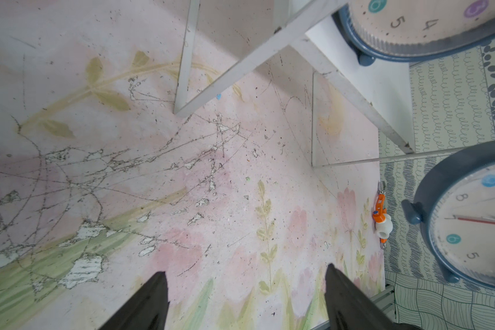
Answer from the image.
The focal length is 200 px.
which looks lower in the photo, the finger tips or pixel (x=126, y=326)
pixel (x=126, y=326)

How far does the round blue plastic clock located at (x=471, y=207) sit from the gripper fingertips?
~21.4 cm

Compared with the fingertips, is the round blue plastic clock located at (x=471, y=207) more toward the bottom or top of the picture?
top

